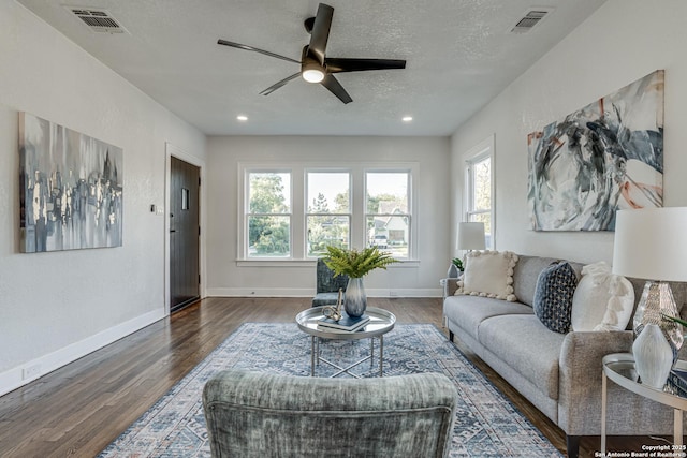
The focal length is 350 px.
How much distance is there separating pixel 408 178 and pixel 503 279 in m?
2.95

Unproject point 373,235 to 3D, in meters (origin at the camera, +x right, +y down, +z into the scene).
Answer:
(0.49, 0.11, 5.79)

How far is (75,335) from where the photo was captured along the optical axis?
3020mm

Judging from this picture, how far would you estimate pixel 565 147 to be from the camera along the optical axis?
2781 millimetres

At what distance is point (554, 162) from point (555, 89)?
627 mm

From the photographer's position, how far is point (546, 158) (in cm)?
303

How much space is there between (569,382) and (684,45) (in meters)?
1.89

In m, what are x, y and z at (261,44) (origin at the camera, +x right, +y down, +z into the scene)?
(-0.69, -1.55, 2.92)

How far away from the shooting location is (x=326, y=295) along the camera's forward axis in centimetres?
382

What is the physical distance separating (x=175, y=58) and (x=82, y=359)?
280 cm

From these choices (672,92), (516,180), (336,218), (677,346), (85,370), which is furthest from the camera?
(336,218)

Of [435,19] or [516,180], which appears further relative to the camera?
[516,180]

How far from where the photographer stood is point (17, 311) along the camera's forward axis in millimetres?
2479

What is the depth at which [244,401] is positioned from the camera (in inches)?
26.6

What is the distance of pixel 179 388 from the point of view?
247 cm

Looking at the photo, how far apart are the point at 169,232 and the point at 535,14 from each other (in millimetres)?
4525

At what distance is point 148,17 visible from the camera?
2.59m

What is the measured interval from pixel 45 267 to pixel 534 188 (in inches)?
165

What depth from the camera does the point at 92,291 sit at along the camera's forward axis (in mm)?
3236

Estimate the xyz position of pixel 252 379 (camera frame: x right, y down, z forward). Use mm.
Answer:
(-186, 309, 714)

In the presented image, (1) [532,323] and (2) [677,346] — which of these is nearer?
(2) [677,346]

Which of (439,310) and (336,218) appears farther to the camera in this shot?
(336,218)

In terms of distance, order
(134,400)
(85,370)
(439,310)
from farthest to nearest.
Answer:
1. (439,310)
2. (85,370)
3. (134,400)
